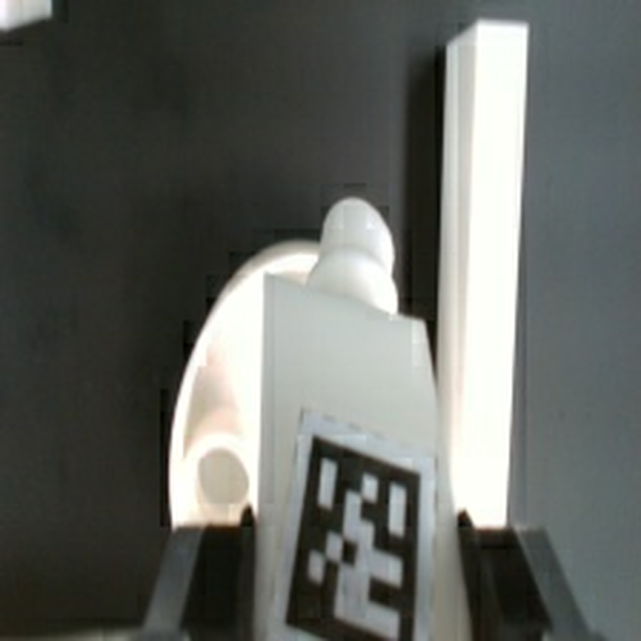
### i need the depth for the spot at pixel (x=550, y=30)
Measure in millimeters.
206

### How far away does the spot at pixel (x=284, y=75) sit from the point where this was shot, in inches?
7.5

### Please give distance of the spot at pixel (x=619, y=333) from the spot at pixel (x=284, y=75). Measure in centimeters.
17.6

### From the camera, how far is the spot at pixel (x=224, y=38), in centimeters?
18.7

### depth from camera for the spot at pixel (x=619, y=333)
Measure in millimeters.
223

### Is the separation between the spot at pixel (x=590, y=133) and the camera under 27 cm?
Yes

